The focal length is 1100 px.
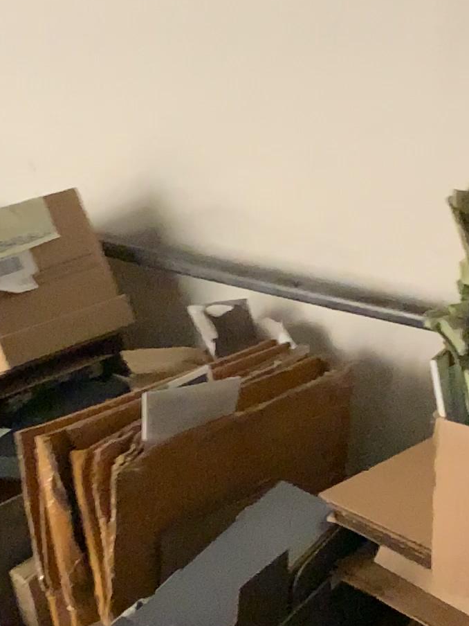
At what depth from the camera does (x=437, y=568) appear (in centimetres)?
112

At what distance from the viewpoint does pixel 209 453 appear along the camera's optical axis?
144cm

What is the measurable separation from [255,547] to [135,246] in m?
0.83

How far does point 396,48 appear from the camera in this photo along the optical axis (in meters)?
1.59

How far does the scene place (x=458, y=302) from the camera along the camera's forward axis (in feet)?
3.57

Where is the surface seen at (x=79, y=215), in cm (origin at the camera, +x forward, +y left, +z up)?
(197, 28, 17)

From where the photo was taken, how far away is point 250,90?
1.77 metres

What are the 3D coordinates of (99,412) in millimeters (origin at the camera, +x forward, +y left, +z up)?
(1466, 181, -133)

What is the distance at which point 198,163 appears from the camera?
6.13 ft

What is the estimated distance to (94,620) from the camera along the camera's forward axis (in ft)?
4.64

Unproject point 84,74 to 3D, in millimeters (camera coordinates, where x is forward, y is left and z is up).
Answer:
(1986, 267, 420)

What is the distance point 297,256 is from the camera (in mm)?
1789

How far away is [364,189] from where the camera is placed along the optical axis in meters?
1.68
